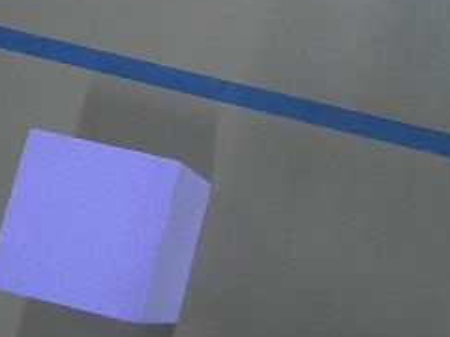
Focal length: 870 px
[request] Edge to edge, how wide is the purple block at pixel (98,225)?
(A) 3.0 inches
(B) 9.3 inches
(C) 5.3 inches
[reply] (A)
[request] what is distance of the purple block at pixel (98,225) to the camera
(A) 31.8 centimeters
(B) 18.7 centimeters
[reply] (A)
